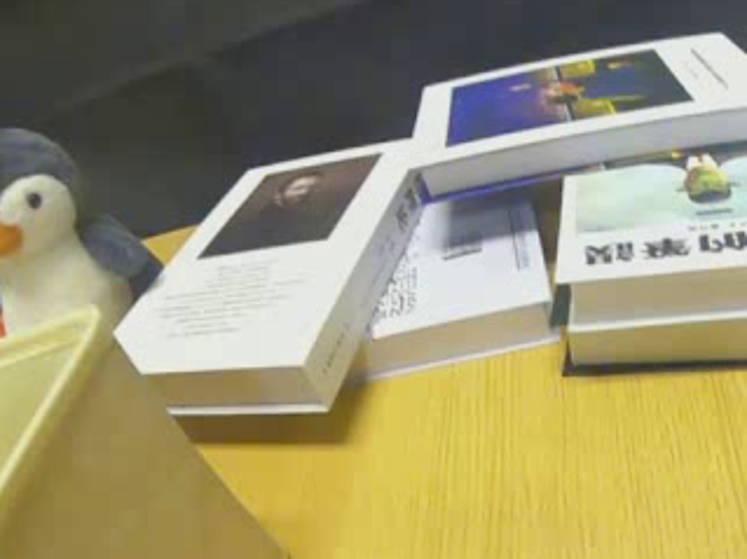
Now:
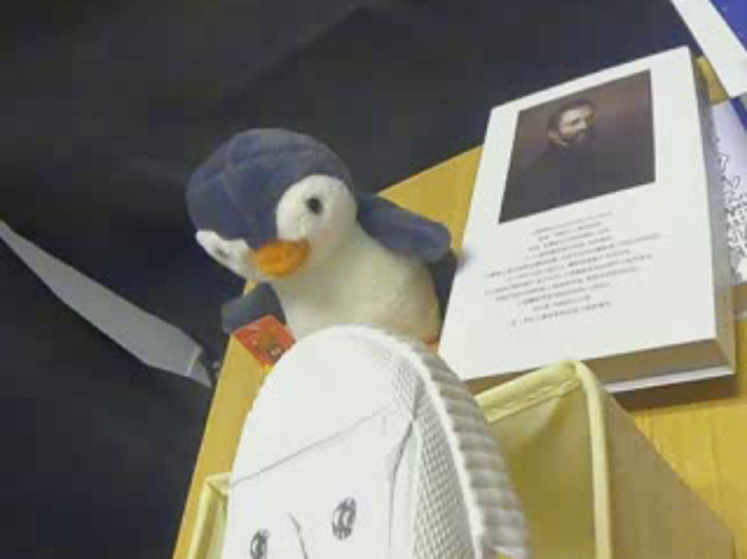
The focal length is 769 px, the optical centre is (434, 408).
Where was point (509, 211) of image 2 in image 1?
[210, 251]
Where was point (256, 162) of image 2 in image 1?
[0, 152]
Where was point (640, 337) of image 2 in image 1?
[243, 359]
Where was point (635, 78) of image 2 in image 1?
[367, 158]
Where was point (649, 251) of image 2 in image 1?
[290, 292]
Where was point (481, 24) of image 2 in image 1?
[275, 98]
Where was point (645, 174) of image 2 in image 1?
[324, 232]
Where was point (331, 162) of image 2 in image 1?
[65, 168]
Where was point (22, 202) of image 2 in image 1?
out of view
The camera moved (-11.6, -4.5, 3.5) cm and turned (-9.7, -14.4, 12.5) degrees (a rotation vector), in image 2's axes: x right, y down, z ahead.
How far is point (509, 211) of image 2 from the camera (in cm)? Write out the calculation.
Same point in image 1: (210, 251)
Lens distortion: too large to triangulate
Depth ~ 49.7 cm
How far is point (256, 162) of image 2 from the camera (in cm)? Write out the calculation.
Same point in image 1: (0, 152)
Lens distortion: too large to triangulate
Depth ~ 42.6 cm
